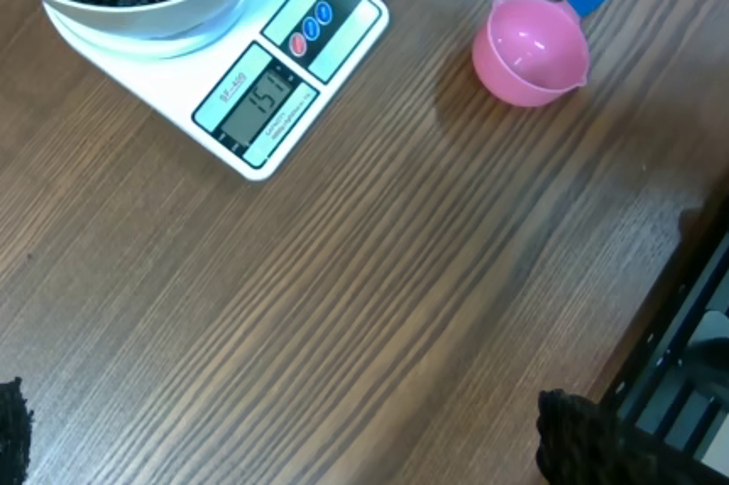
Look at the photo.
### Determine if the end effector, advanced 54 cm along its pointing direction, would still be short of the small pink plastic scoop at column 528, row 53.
no

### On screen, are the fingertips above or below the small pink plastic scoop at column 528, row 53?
below

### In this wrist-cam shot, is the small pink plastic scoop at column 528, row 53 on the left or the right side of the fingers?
right

